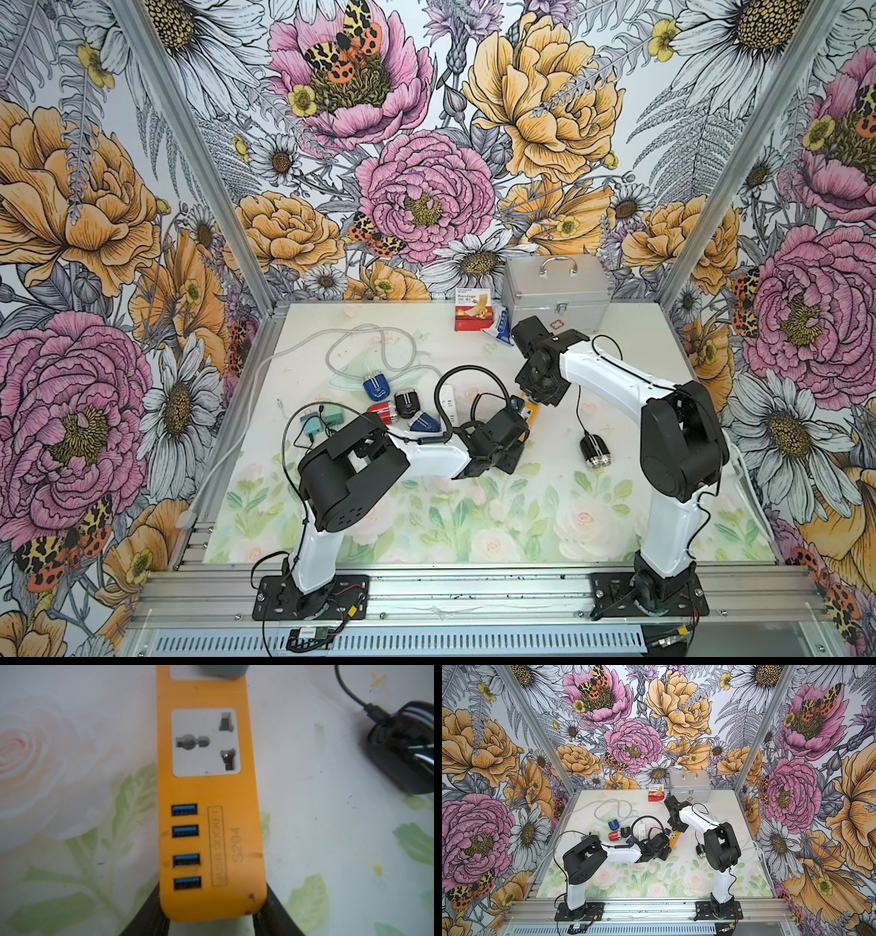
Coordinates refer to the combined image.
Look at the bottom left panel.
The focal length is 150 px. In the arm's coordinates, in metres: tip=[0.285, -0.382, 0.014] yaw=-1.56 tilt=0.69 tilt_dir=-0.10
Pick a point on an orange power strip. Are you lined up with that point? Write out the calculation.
Orange power strip: at (206, 791)
Where the gripper would land if it went straight down: (212, 882)
Offset right in the picture ≈ -0.005 m
Offset up in the picture ≈ 0.047 m
Picture right, in the arm's axes = (cos(yaw), sin(yaw)) = (cos(-1.56), sin(-1.56)) = (0.011, -1.000)
Picture up, in the arm's axes = (-sin(yaw), cos(yaw)) = (1.000, 0.011)
Move = offset right × picture right + offset up × picture up = -0.005 × (0.011, -1.000) + 0.047 × (1.000, 0.011) = (0.047, 0.006) m
New position = tip + move = (0.285, -0.382) + (0.047, 0.006) = (0.332, -0.376) m
Length of the move = √(0.047² + 0.006²) = 0.047 m
Lined up (within 0.02 m)? 0.047 ≥ 0.02, so no
